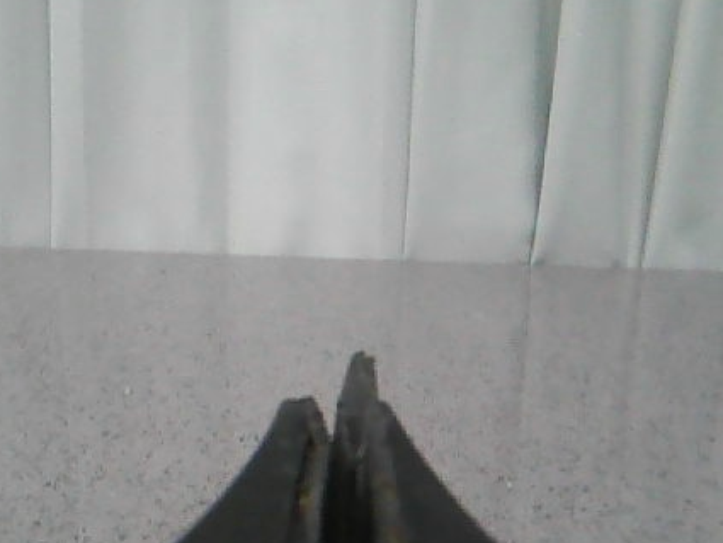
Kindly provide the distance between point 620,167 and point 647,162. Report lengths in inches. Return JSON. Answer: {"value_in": 1.0}
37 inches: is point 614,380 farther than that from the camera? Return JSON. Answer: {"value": false}
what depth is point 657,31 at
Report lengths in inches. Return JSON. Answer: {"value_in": 28.1}
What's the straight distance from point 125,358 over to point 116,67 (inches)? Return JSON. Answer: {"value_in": 12.4}
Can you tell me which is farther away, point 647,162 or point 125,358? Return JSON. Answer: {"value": "point 647,162"}
